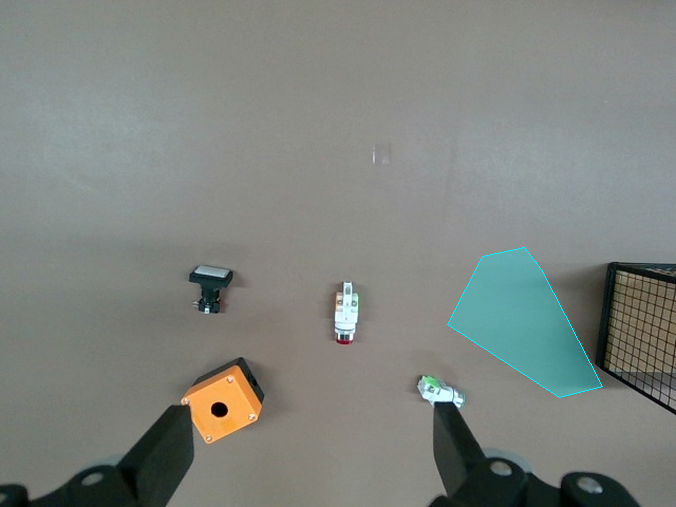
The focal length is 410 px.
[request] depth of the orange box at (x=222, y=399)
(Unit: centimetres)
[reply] 52.4
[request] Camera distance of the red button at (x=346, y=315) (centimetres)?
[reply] 54.3
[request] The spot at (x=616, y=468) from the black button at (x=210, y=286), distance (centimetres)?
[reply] 67.1
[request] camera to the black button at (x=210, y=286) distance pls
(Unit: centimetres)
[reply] 53.6
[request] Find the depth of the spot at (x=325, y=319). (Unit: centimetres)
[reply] 57.9
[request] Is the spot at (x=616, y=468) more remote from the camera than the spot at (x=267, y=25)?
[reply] yep
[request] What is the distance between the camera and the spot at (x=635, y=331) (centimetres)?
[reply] 53.4
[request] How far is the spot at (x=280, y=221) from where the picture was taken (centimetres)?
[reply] 55.6
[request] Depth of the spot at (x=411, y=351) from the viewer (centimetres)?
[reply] 59.0
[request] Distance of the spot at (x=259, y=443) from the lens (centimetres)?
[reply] 60.4
